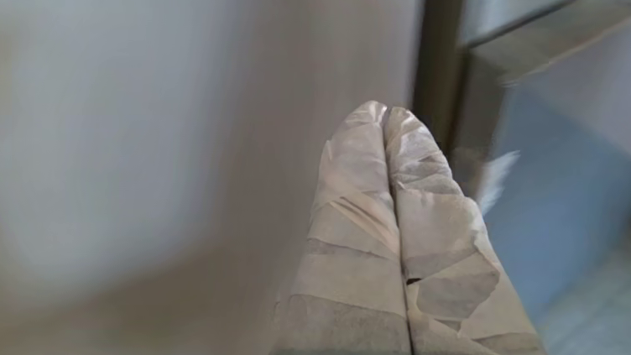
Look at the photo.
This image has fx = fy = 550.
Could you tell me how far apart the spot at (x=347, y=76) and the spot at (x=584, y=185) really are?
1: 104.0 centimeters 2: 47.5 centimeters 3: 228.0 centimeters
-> 2
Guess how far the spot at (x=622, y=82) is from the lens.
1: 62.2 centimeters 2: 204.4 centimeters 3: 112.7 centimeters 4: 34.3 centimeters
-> 1
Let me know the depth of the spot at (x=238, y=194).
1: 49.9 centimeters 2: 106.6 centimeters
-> 1
